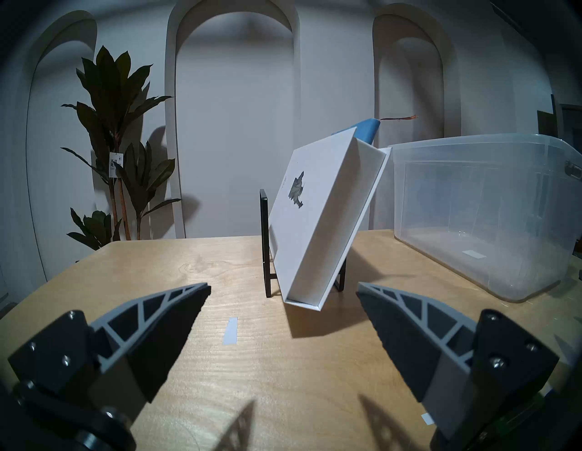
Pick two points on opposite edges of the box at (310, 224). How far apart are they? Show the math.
Actual size ≈ 16.6 cm
Edges: (281, 294), (352, 128)
Apparent size = sqrt((352 - 281)^2 + (294 - 128)^2) = 181 px
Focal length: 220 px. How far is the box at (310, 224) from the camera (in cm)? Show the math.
Distance = focal length * actual size / apparent size = 220 * 16.6 / 181 = 20.2 cm
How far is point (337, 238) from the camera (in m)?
0.200
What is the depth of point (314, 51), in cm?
123.4
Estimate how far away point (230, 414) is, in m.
0.140
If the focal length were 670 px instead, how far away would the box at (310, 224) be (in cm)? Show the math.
Distance = focal length * actual size / apparent size = 670 * 16.6 / 181 = 61.4 cm
